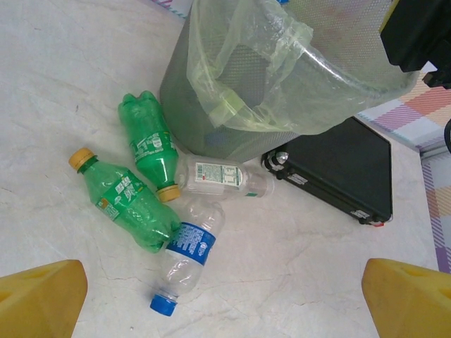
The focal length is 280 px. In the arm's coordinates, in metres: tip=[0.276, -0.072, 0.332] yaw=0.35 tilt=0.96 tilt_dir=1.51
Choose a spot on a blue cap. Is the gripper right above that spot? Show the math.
Blue cap: pixel (163, 305)
Spot straight below the gripper: (101, 283)
Offset right in the picture ≈ 0.071 m
Offset up in the picture ≈ -0.026 m
Picture right, in the arm's axes = (cos(yaw), sin(yaw)) = (cos(0.35), sin(0.35)) = (0.939, 0.343)
Picture up, in the arm's axes = (-sin(yaw), cos(yaw)) = (-0.343, 0.939)
Move = offset right × picture right + offset up × picture up = 0.071 × (0.939, 0.343) + (-0.026) × (-0.343, 0.939) = (0.076, 0.000) m
New position = tip + move = (0.276, -0.072) + (0.076, 0.000) = (0.352, -0.072) m
Length of the move = √(0.076² + 0.000²) = 0.076 m
Lined up (within 0.02 m)? 0.076 ≥ 0.02, so no
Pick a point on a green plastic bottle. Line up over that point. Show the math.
Green plastic bottle: pixel (118, 193)
Spot straight below the gripper: (101, 283)
Offset right in the picture ≈ -0.003 m
Offset up in the picture ≈ 0.101 m
Picture right, in the arm's axes = (cos(yaw), sin(yaw)) = (cos(0.35), sin(0.35)) = (0.939, 0.343)
Picture up, in the arm's axes = (-sin(yaw), cos(yaw)) = (-0.343, 0.939)
Move = offset right × picture right + offset up × picture up = -0.003 × (0.939, 0.343) + 0.101 × (-0.343, 0.939) = (-0.037, 0.094) m
New position = tip + move = (0.276, -0.072) + (-0.037, 0.094) = (0.239, 0.022) m
Length of the move = √((-0.037)² + 0.094²) = 0.101 m
Lined up to begin with (within 0.02 m)? 0.101 ≥ 0.02, so no
